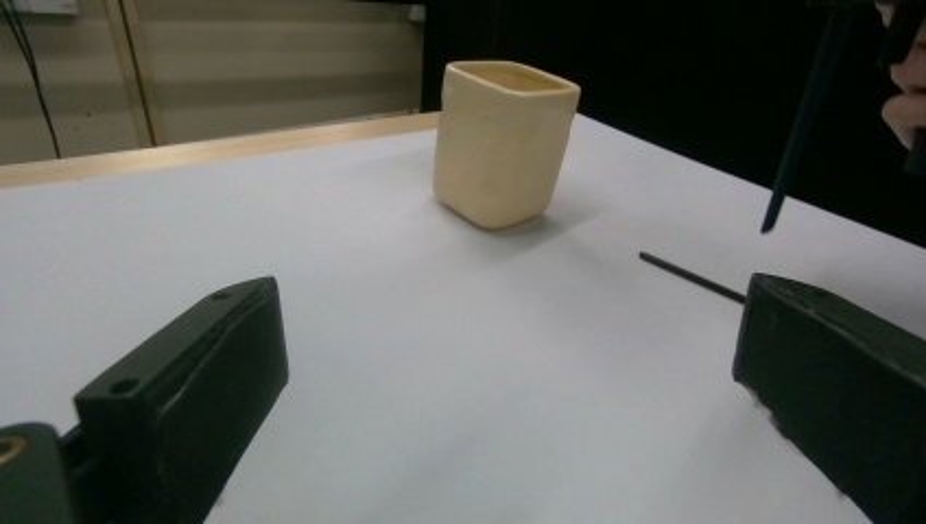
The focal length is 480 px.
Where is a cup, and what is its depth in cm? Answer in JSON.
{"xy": [509, 103], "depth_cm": 31.6}
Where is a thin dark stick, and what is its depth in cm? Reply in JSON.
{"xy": [695, 278], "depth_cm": 36.0}
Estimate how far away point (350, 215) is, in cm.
36.6
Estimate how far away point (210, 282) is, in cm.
27.7
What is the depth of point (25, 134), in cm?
111.7
